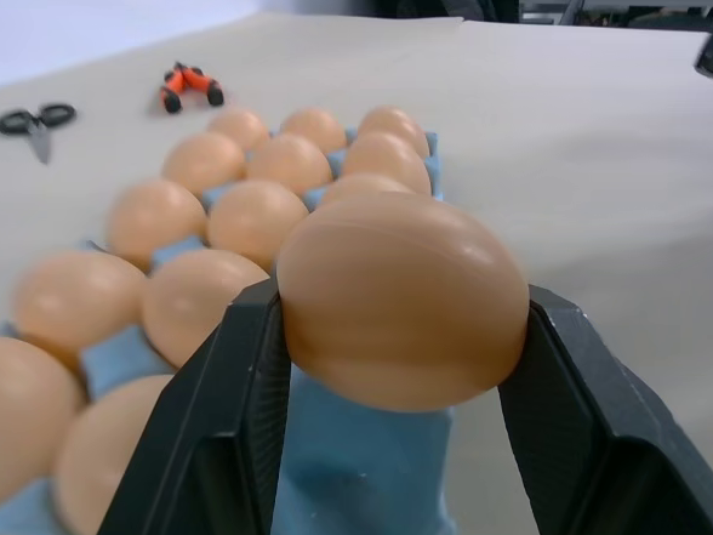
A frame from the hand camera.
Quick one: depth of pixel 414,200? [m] 0.085
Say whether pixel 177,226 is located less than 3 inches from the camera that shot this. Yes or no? No.
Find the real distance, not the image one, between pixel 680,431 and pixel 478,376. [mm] 29
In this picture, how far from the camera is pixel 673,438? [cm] 6.2
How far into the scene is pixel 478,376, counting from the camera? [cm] 8.1
